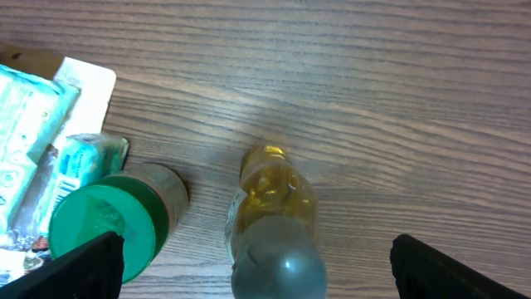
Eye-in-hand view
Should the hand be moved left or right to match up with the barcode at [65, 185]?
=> Looks like left.
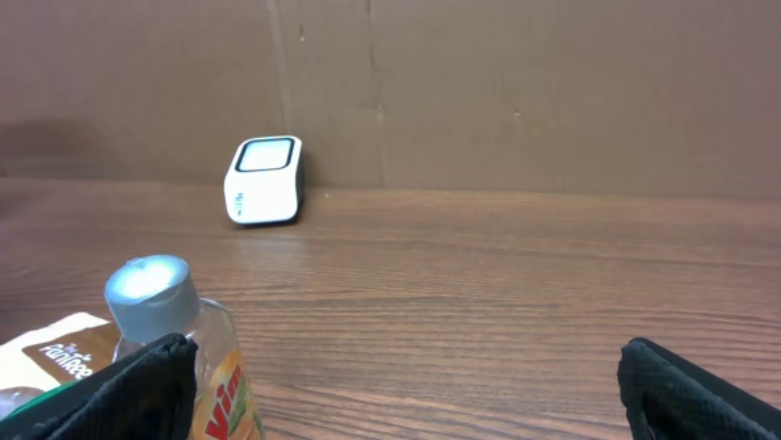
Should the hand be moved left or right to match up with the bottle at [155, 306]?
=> Looks like left.
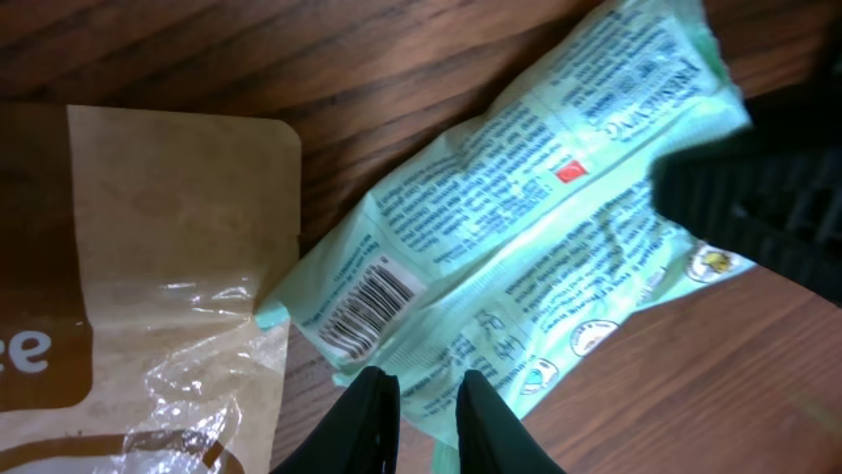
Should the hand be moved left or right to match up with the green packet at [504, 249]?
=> Looks like right.
